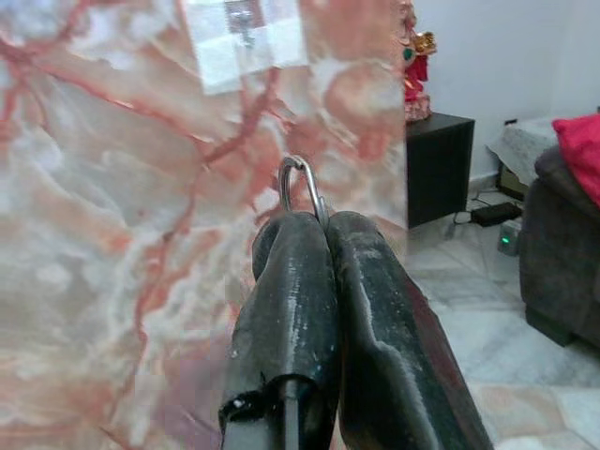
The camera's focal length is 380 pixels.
What's the depth of the spot at 316,149 in this frame? A rough figure will do.
Answer: about 0.39m
What depth would a depth sensor at the camera report for the spot at 285,34? A rough figure will do.
Answer: about 0.34m
Let me know the depth of the spot at 148,194. A rough figure will do.
Answer: about 0.34m
Work out how far the spot at 19,428 is from the camera's viewpoint. A rough figure will do.
Answer: about 0.37m
The spot at 523,374 — depth? A rough figure will do.
Answer: about 0.96m
distance from camera to the spot at 76,76? A rough figure will do.
Answer: about 0.29m
How far from the camera would you say the spot at 61,30 is? A rough figure will do.
Answer: about 0.28m
